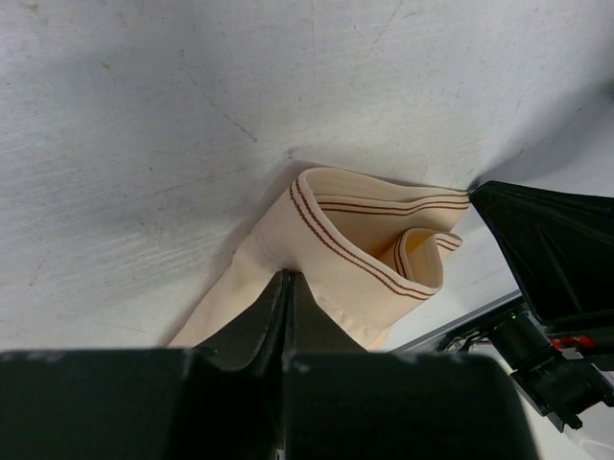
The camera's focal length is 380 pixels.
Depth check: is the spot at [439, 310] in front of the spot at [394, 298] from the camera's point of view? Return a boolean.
false
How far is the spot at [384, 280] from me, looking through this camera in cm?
14.5 cm
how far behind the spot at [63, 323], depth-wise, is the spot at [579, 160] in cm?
10.4 cm
